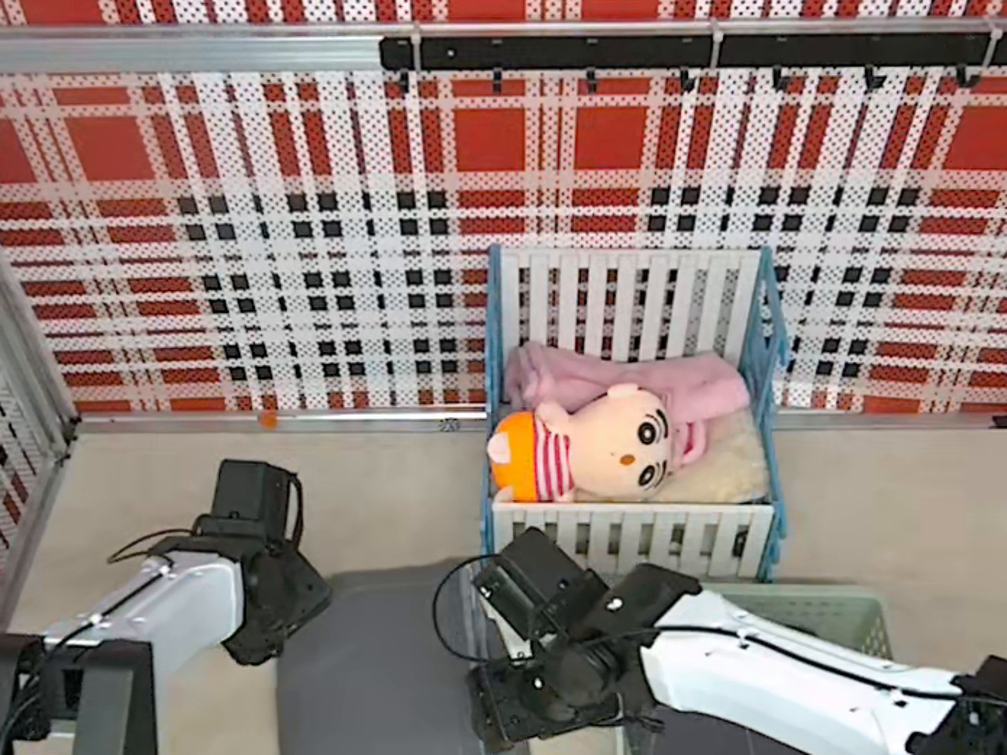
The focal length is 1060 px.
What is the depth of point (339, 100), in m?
0.979
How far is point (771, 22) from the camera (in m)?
0.925
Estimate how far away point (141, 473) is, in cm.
121.1
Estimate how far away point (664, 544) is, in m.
1.057
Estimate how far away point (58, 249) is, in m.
1.101
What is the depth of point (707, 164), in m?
1.040
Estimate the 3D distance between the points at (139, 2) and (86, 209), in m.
0.238
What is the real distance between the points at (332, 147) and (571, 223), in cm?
25.2
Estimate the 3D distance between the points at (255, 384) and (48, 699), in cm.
75.2
